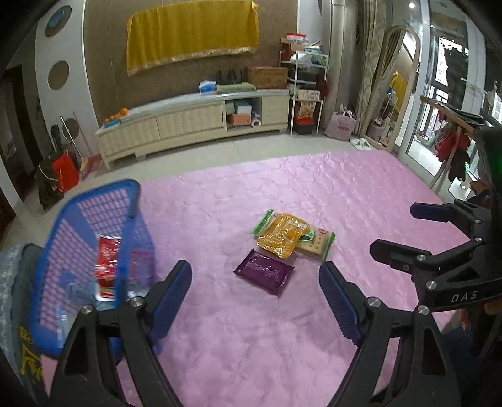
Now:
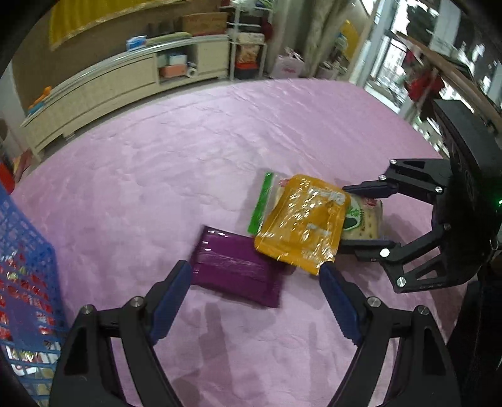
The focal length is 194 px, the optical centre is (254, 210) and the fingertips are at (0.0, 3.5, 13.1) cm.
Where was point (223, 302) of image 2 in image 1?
[251, 287]
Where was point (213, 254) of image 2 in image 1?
[254, 263]
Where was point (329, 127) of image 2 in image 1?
[345, 198]
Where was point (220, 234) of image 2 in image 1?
[261, 256]
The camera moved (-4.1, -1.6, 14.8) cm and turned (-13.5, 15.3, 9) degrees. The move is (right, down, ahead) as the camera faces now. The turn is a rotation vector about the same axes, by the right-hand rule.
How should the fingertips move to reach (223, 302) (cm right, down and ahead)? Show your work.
Match in image 1: (251, 287)
Lens distortion: small
With the camera's turn undone = (251, 287) rotated by (13.5, -15.3, -9) degrees = (208, 243)
Shift in y = 243 - 302 = -59 px
Pixels from centre = 243 - 210 = 33 px
Depth = (focal length * move down - pixels from centre * move ahead) / shift = (194 * (-1.6) - 33 * 14.8) / (-59) = (-310.4 - 488.4) / (-59) = -798.8 / (-59) = 13.5 cm
Right of the camera ~ -2.3 cm
Down from the camera ~ 7.1 cm
Offset = (right, down, depth) - fingertips = (-2.3, 7.1, 13.5) - (0.0, 3.5, 13.1) = (-2.3, 3.6, 0.4) cm
Between the fingers? no
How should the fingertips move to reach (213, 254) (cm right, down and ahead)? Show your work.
Match in image 1: (254, 263)
Lens distortion: small
With the camera's turn undone = (254, 263) rotated by (13.5, -15.3, -9) degrees = (207, 220)
Shift in y = 220 - 254 = -34 px
Pixels from centre = 220 - 210 = 10 px
Depth = (focal length * move down - pixels from centre * move ahead) / shift = (194 * (-1.6) - 10 * 14.8) / (-34) = (-310.4 - 148) / (-34) = -458.4 / (-34) = 13.5 cm
Right of the camera = (x - centre x) * depth / focal length = (213 - 254) * 13.5 / 194 = -2.9 cm
Down from the camera = (y - centre y) * depth / focal length = (254 - 210) * 13.5 / 194 = 3.1 cm
Offset = (right, down, depth) - fingertips = (-2.9, 3.1, 13.5) - (0.0, 3.5, 13.1) = (-2.9, -0.4, 0.4) cm
Between the fingers? maybe
